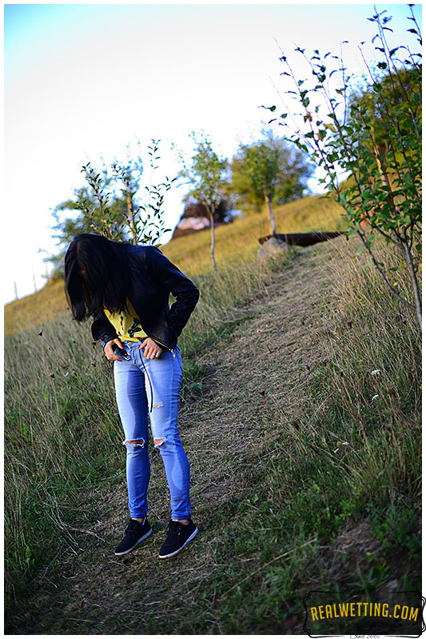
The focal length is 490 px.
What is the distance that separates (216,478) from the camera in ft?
12.7

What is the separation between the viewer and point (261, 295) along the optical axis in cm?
798

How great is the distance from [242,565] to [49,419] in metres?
3.66

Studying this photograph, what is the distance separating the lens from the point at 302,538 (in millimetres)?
2707

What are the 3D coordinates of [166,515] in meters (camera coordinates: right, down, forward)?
(-0.35, 1.48, 3.72)

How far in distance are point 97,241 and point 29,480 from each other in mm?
2919

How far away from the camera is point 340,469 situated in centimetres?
312

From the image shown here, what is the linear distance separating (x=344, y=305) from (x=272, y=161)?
10.9 m

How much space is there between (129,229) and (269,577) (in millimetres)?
4320

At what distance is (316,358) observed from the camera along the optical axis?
480 centimetres

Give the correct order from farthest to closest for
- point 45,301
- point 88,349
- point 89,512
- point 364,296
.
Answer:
point 45,301, point 88,349, point 364,296, point 89,512

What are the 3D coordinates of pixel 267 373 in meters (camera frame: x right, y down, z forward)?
(0.57, 0.57, 5.17)

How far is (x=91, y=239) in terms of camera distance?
9.43 feet

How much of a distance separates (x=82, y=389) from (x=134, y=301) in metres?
3.52

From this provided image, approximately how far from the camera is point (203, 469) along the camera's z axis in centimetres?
409

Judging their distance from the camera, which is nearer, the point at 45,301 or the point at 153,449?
the point at 153,449

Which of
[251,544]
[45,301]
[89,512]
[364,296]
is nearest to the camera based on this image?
[251,544]

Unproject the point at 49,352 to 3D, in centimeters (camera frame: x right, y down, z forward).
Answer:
(-271, 54, 816)

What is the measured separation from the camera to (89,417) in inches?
219

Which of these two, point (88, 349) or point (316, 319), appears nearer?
point (316, 319)

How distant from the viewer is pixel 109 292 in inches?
114

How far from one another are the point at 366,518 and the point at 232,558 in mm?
833
